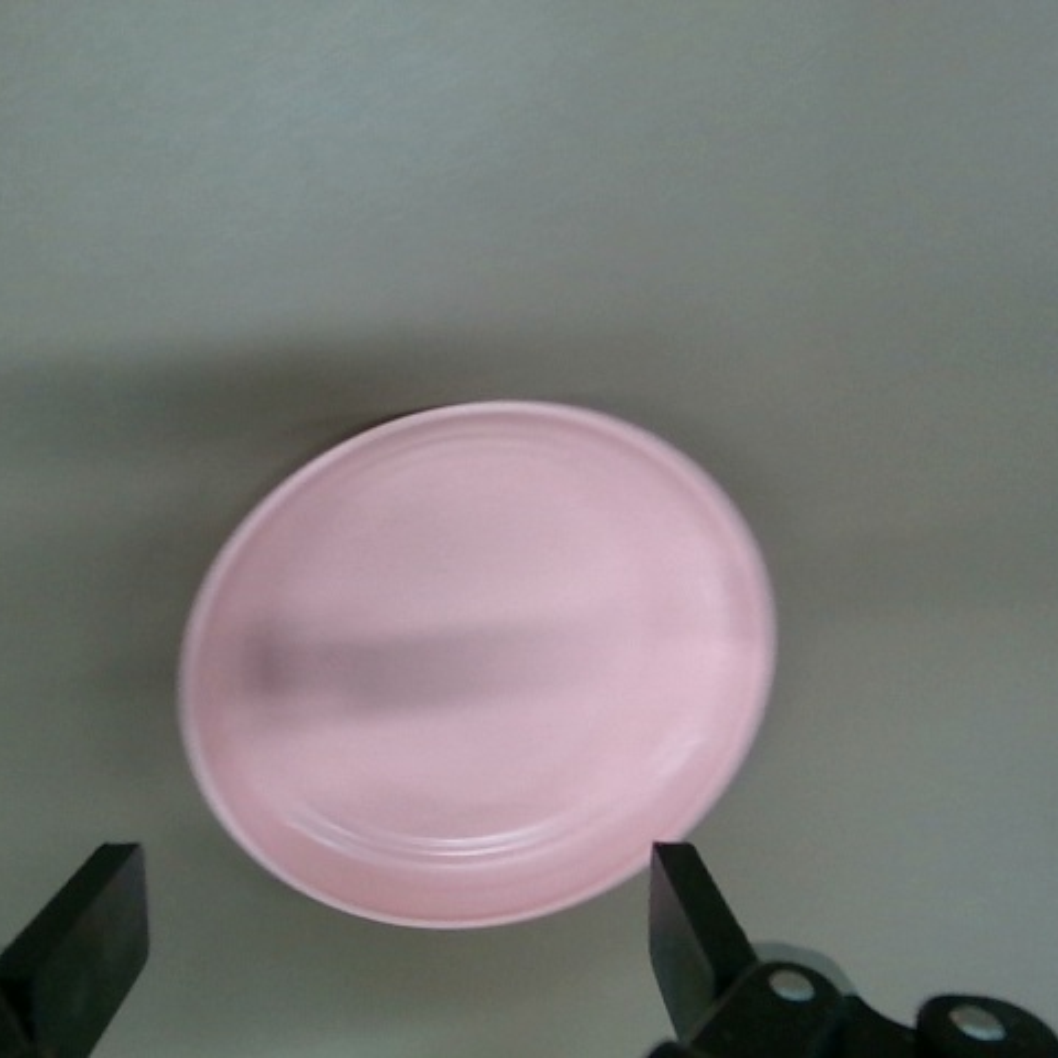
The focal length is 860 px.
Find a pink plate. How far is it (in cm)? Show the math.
Location: (479, 649)
Opposite edges: (181, 664), (772, 664)
Size in pixels = 772 − 181 = 591 px
Physical size ≈ 20.2 cm
Depth = focal length × physical size / size in pixels = 860 × 20.2 / 591 = 29.4 cm
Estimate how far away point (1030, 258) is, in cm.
28.8
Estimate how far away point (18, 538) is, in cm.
26.5
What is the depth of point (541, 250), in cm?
26.1
